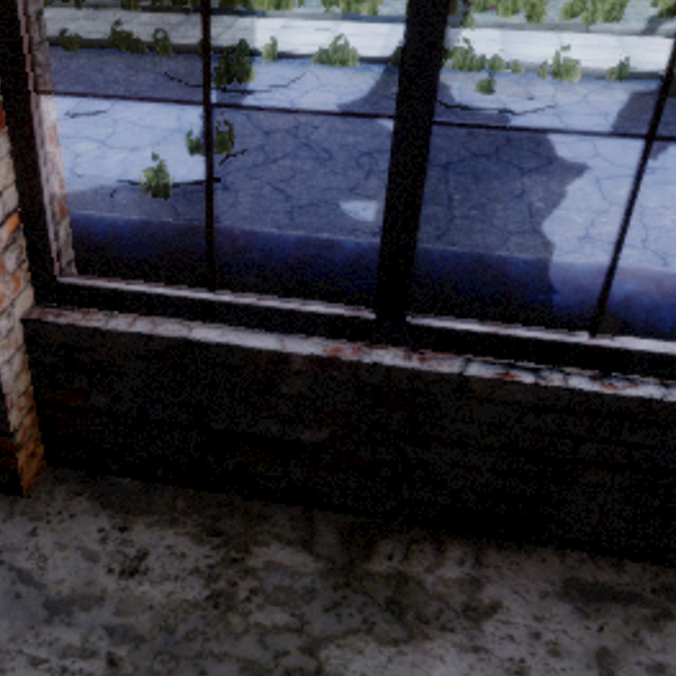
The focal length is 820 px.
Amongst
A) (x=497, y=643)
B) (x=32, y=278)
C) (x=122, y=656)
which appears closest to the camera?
(x=122, y=656)

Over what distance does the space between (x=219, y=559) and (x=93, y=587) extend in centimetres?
45

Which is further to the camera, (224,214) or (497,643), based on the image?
(224,214)

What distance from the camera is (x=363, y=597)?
280 centimetres

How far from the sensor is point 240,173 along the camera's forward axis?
935 centimetres

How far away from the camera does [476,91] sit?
40.7 ft

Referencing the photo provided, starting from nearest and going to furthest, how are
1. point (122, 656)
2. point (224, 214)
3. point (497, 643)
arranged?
point (122, 656) → point (497, 643) → point (224, 214)

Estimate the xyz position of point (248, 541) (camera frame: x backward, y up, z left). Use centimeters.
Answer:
(-297, -75, 34)

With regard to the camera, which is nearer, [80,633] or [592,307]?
[80,633]

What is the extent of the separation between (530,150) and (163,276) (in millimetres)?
6726

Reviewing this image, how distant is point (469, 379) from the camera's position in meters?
2.75

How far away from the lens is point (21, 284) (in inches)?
111

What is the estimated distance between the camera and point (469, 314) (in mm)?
4799

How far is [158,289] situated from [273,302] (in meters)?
0.42

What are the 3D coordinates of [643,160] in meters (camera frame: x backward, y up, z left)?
(-10.31, 2.05, -3.49)

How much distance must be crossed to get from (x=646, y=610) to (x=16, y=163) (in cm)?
259

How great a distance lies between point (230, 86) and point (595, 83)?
18.0 feet

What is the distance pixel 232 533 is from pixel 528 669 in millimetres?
1094

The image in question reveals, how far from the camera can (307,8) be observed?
17315 mm

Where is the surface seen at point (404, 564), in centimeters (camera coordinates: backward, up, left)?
(-294, -81, -22)

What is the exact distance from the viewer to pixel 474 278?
4800 mm

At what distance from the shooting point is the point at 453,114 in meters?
11.6
